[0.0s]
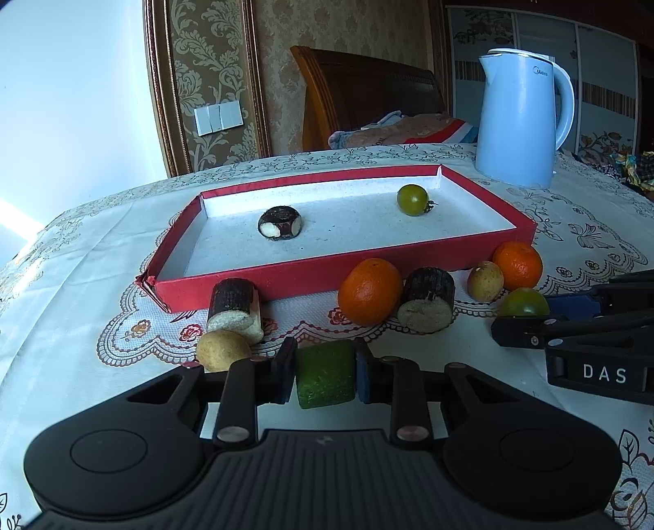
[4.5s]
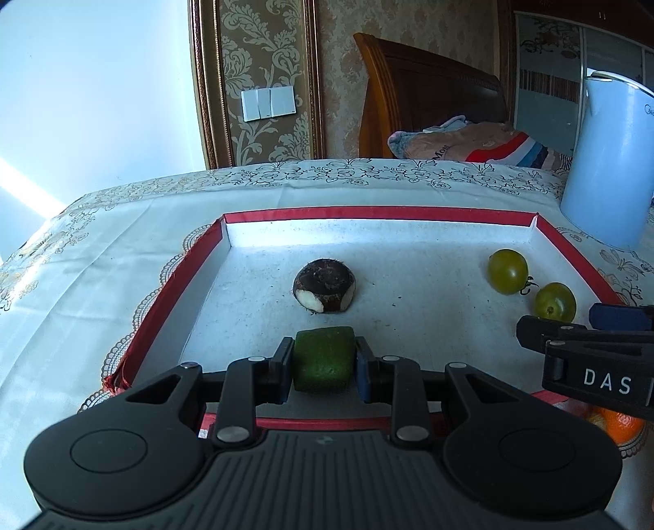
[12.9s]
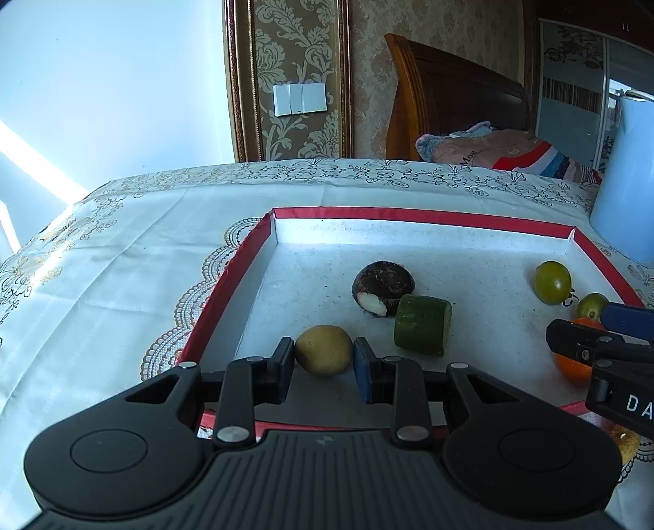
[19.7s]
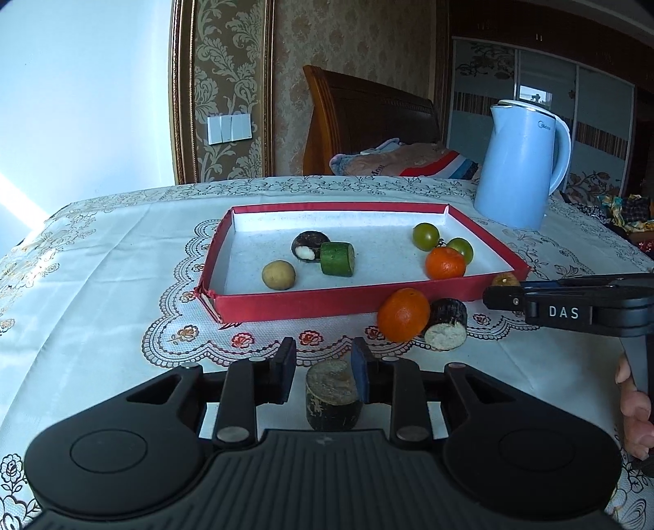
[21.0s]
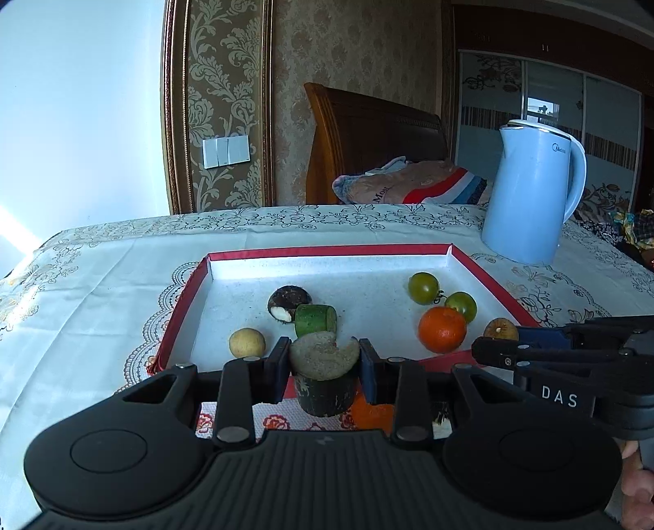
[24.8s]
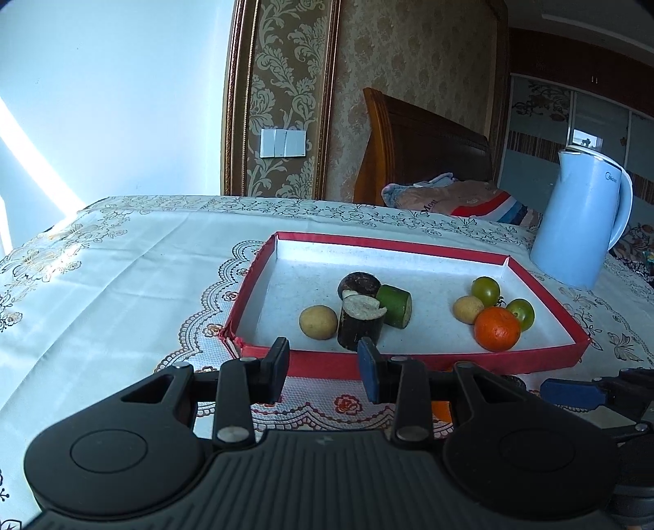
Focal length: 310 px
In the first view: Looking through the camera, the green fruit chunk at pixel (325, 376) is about 12.4cm away.
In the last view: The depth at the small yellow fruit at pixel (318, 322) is 23.2cm.
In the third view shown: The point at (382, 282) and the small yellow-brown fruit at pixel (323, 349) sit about 7.1cm from each other.
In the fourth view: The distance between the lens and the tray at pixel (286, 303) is 23.2cm.
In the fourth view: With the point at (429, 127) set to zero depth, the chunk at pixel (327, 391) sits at -212.8cm.
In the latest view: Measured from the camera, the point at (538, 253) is 44.6cm away.
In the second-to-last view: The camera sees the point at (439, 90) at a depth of 228.3cm.
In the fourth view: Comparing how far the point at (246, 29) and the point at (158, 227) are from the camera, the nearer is the point at (158, 227).
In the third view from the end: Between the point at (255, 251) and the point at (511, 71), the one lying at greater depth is the point at (511, 71).
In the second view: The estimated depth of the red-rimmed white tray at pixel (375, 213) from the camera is 26.6cm.
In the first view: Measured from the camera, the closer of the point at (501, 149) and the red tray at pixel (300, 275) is the red tray at pixel (300, 275).
